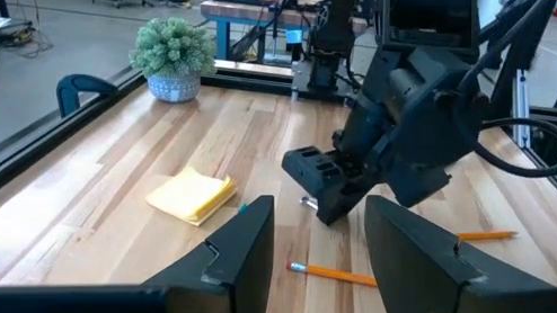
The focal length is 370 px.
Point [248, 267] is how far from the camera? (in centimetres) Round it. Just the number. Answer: 7
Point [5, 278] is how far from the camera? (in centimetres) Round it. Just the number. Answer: 33
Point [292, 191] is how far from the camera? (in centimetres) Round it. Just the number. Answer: 47
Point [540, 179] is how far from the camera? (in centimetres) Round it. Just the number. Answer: 54
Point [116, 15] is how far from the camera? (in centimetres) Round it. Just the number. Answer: 456
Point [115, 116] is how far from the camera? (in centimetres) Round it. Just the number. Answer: 62
